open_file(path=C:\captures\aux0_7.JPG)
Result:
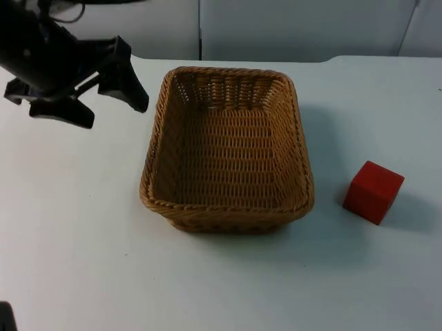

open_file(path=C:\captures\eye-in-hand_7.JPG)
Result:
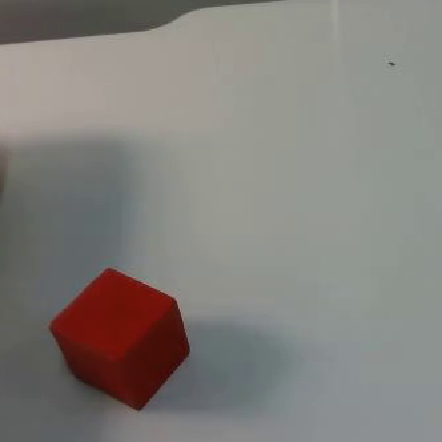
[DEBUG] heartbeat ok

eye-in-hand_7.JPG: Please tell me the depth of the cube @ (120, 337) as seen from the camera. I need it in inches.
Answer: It's roughly 17.0 in from the lens.
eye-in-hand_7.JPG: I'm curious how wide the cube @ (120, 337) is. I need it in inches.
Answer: I'd say 2.7 in.
